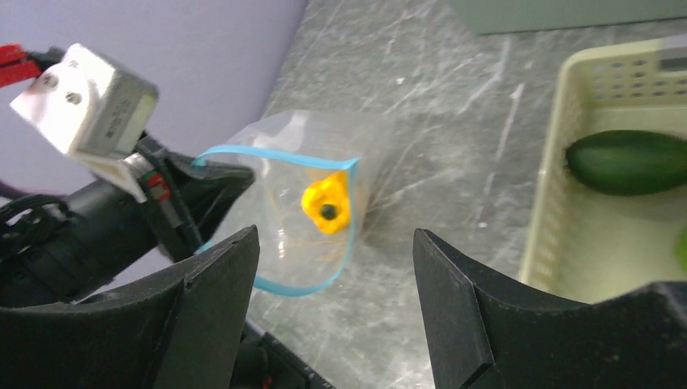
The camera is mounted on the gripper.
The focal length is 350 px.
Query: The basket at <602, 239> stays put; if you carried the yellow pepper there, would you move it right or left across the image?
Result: right
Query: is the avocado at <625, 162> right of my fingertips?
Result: yes
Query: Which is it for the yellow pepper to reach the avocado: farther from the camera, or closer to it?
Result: closer
